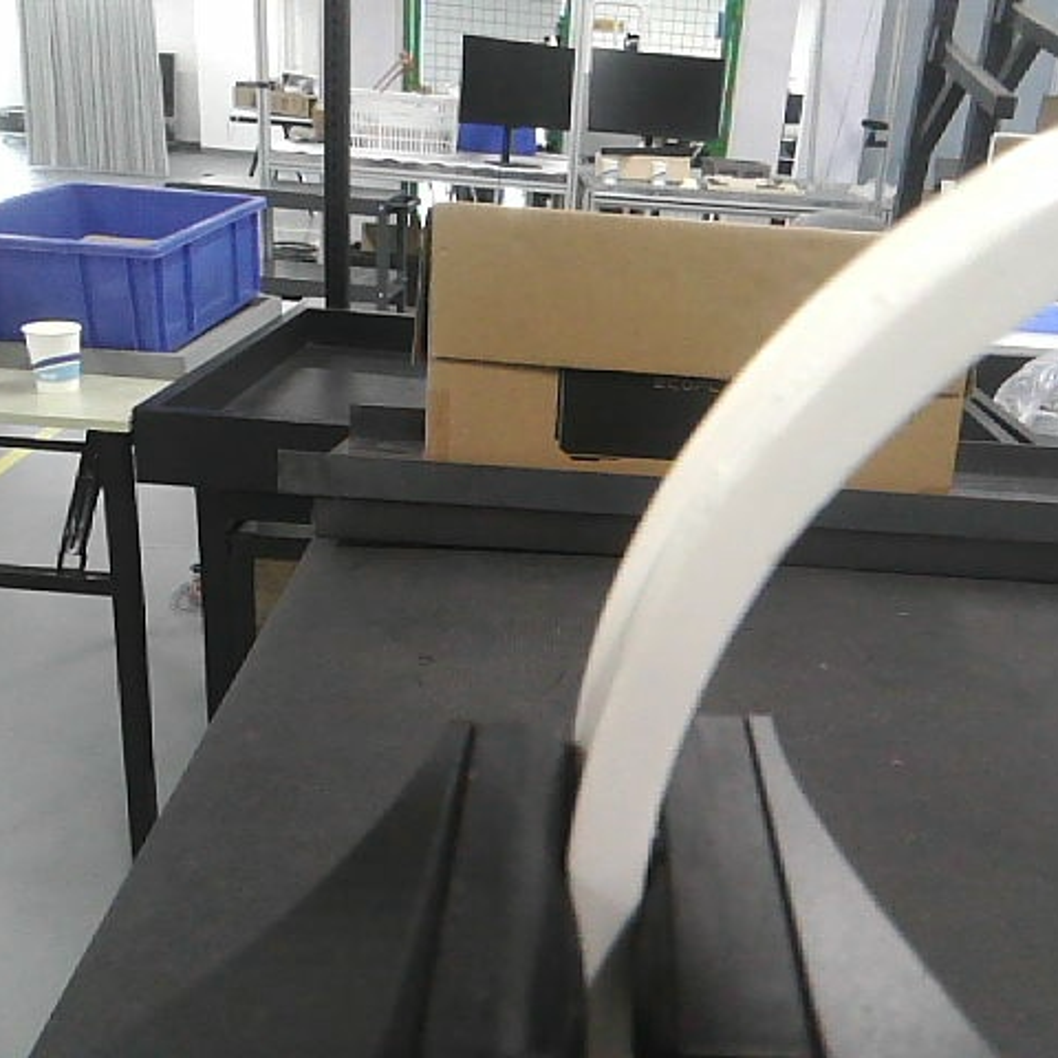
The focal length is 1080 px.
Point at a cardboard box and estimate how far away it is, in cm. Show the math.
Position in the image: (591, 331)
Edge pixels: (635, 473), (653, 218)
Size in the image = √((653 - 635)² + (473 - 218)²) = 256 px
True size ≈ 21.2 cm
Depth = focal length × true size / size in the image = 1080 × 21.2 / 256 = 89.4 cm
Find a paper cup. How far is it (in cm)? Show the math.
Position in the image: (51, 340)
Edge pixels: (51, 320), (51, 391)
Size in the image = 391 - 320 = 71 px
True size ≈ 8.6 cm
Depth = focal length × true size / size in the image = 1080 × 8.6 / 71 = 130.8 cm
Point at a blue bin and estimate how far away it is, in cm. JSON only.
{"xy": [150, 265], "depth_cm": 138.9}
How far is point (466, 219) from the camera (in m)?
0.864
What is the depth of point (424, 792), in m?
0.091
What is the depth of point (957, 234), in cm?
7.8
